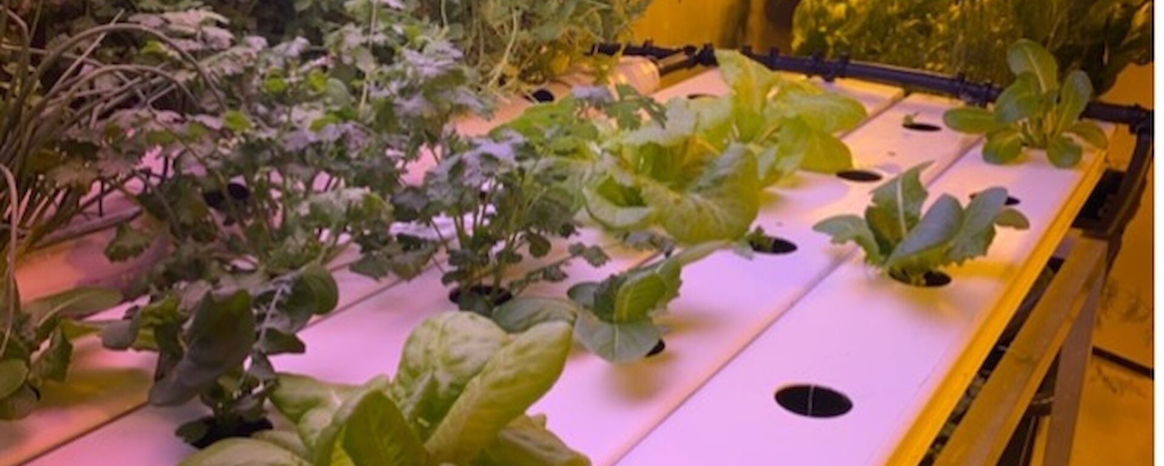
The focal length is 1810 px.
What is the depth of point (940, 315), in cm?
113.7
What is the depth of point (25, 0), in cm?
114.1
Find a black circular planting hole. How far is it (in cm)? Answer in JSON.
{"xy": [219, 430], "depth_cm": 95.3}
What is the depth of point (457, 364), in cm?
89.9
